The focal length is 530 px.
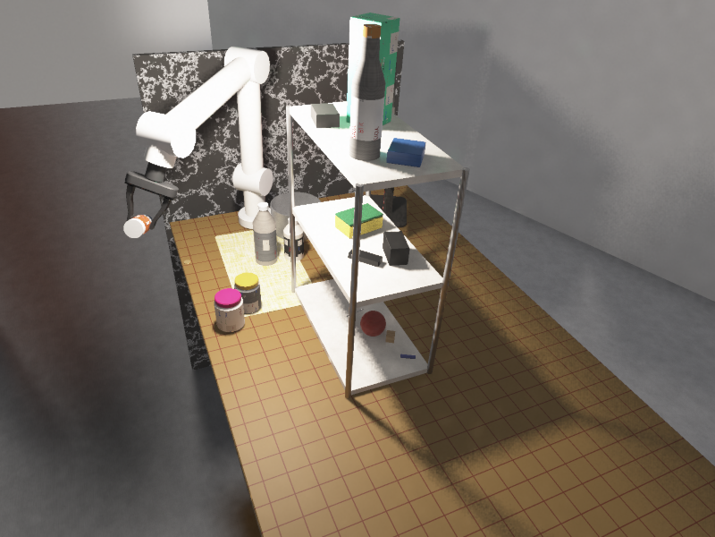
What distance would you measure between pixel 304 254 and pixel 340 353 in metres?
0.477

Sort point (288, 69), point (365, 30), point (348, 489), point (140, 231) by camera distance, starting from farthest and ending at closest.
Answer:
1. point (288, 69)
2. point (140, 231)
3. point (348, 489)
4. point (365, 30)

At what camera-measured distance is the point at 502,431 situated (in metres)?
1.173

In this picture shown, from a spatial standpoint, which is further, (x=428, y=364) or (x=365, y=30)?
(x=428, y=364)

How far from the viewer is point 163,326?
2656 millimetres

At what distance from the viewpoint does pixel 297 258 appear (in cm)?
166.2

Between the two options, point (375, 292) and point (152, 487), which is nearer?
point (375, 292)

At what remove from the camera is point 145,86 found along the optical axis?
168.8 centimetres

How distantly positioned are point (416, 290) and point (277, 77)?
1090 millimetres

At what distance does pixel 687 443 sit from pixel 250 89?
144.7cm

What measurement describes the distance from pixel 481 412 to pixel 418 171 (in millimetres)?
588

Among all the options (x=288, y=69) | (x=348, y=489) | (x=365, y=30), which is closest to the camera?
(x=365, y=30)

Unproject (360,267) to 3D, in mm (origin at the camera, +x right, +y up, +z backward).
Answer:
(7, 3, -1174)

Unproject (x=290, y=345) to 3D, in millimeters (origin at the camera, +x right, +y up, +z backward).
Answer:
(-171, -197, -1363)

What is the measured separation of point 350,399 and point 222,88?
86.8 cm

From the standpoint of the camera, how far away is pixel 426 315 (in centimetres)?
148.5

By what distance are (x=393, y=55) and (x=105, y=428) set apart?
1873 mm

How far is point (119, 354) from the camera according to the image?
248.3cm

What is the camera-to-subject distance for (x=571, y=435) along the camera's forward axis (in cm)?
117.4

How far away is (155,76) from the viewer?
168.5 cm

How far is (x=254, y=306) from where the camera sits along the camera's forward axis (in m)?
1.438

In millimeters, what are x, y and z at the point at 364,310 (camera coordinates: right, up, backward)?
(19, -115, -1464)
